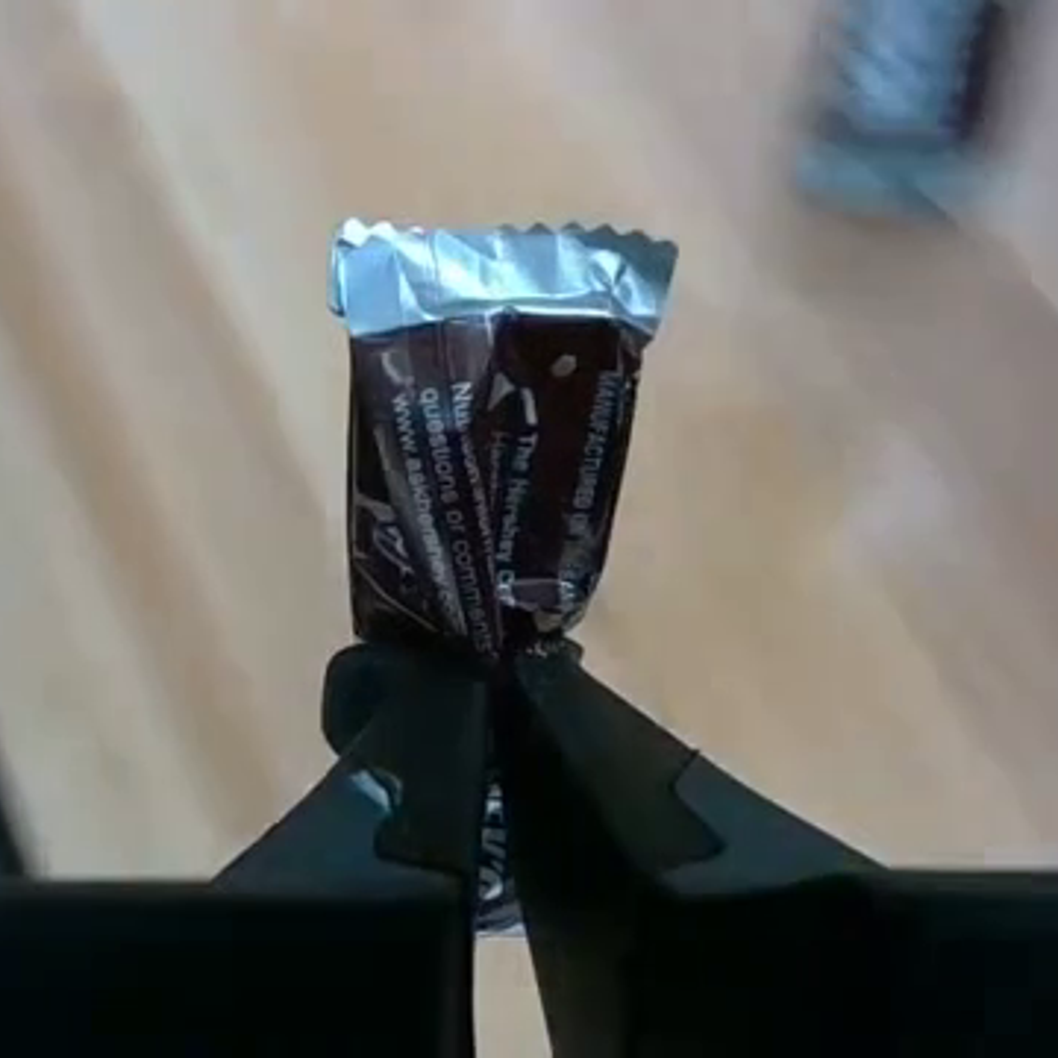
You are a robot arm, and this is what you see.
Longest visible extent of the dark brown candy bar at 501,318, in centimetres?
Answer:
4.1
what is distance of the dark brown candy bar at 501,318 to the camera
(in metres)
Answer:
0.086
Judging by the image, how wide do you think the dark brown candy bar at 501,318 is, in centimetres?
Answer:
2.7
